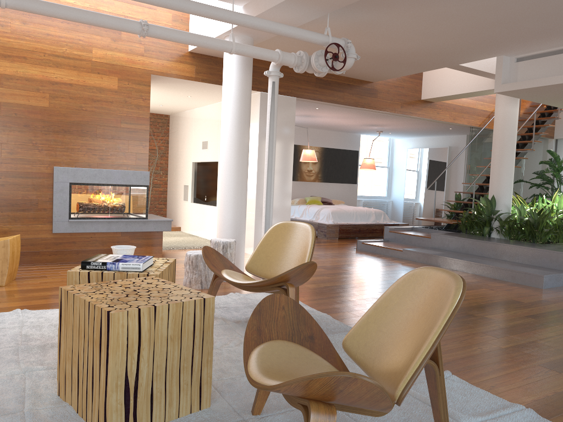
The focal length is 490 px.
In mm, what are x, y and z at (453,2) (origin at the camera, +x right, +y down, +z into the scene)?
(1526, -1848, 4317)

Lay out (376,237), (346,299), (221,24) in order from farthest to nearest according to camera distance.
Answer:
(376,237) > (221,24) > (346,299)

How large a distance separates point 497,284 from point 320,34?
339 cm

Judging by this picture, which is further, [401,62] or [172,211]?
[172,211]

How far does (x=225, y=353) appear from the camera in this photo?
9.62 feet

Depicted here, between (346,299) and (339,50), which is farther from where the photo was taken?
(339,50)

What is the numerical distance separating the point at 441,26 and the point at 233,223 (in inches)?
118

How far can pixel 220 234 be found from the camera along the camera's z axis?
18.0 feet

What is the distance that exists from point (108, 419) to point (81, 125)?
4.32 m

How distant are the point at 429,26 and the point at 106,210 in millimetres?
4101

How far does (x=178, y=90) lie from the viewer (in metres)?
6.90

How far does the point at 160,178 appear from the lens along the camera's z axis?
9732 millimetres

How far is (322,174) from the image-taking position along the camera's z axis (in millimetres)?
11870

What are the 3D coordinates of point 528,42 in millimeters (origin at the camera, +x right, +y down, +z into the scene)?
(2721, -1855, 5367)

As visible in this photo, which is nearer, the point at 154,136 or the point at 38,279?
the point at 38,279

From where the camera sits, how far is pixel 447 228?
841 cm

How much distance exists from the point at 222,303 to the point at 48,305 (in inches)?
53.6

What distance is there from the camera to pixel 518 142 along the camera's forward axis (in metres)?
9.17

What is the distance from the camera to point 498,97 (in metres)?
7.21

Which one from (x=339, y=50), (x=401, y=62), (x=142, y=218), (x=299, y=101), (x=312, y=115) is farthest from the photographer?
(x=312, y=115)

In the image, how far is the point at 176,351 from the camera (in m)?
2.09

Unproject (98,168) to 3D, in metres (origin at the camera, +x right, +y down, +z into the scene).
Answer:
(-2.11, -0.49, 5.64)

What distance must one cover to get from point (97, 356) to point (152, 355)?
0.22 meters
